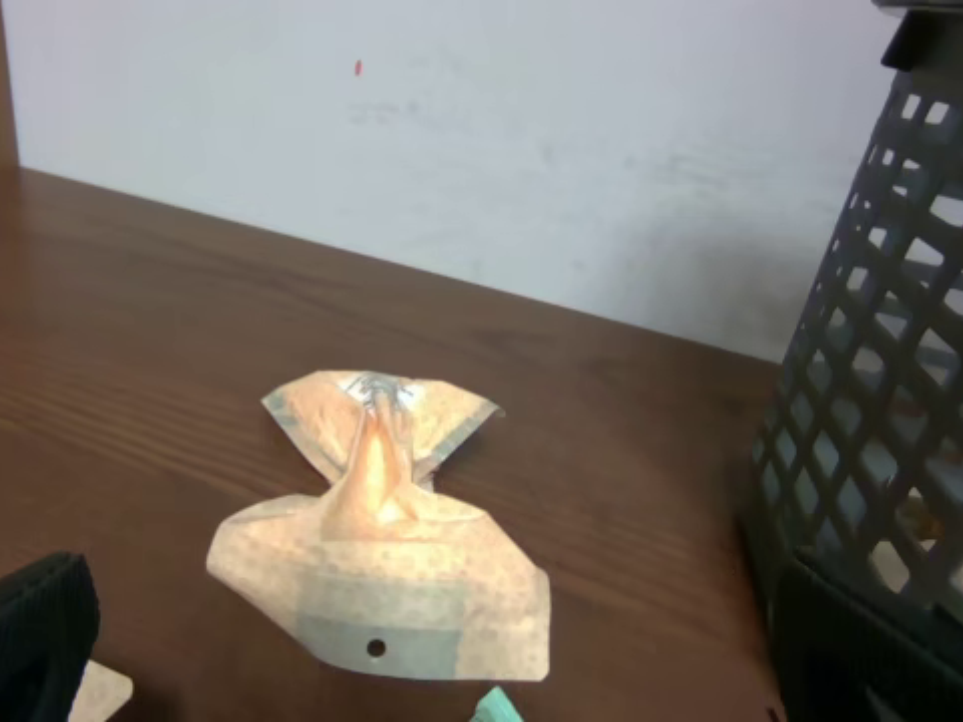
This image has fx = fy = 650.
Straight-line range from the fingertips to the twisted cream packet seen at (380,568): 17.4 cm.
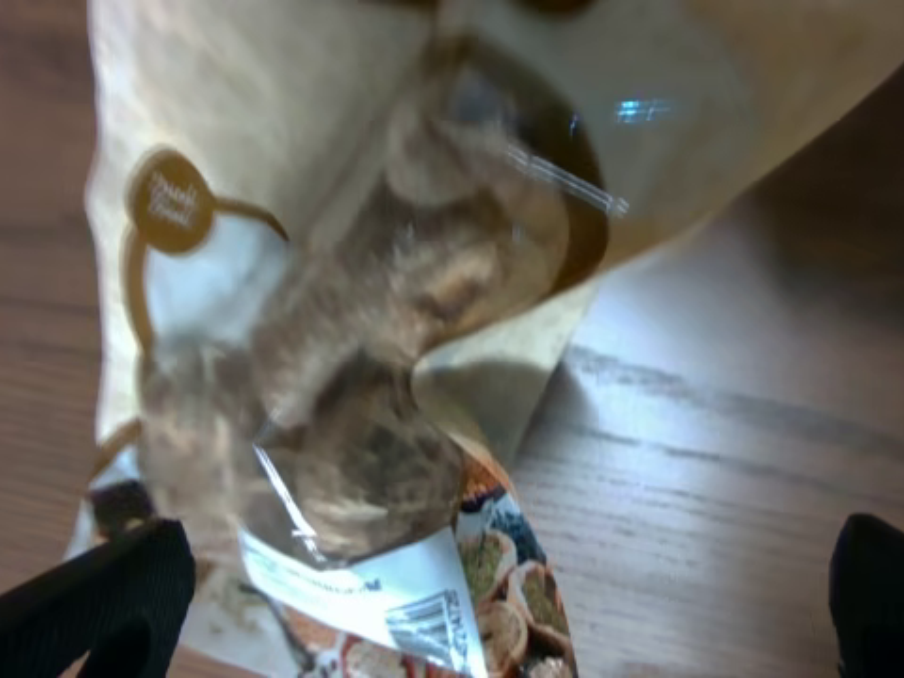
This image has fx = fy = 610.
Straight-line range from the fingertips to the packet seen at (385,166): 6.3 cm.
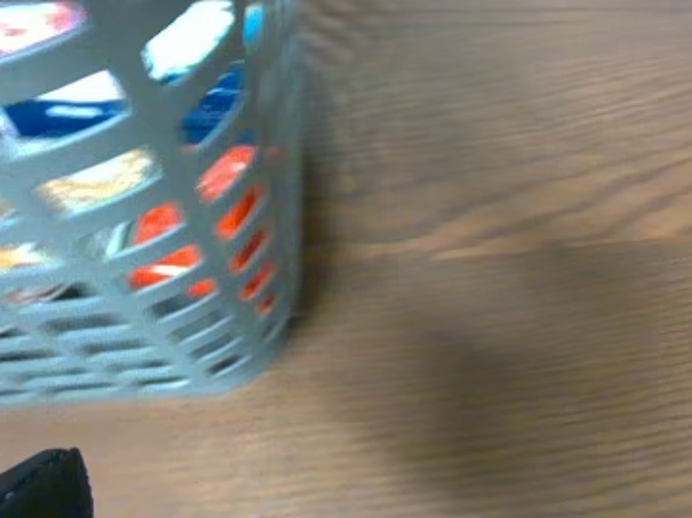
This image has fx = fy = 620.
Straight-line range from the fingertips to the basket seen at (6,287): 13.4 cm.
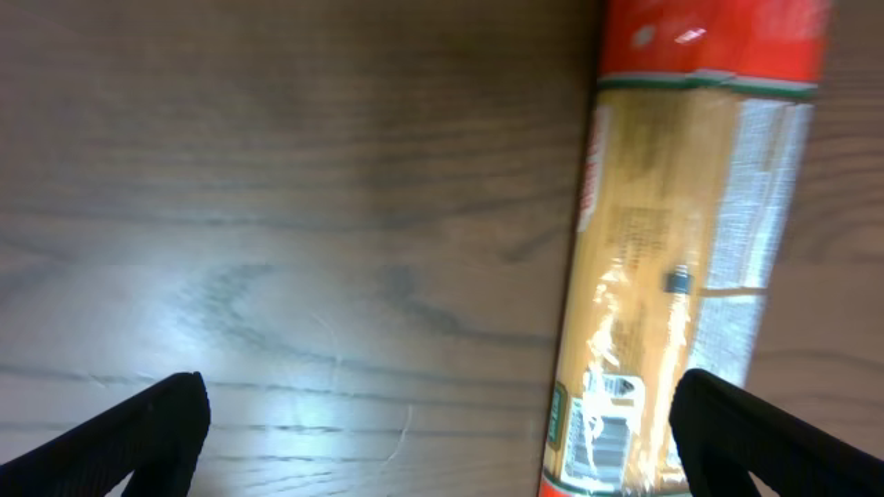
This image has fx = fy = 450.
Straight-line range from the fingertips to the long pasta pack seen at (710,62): 15.5 cm.
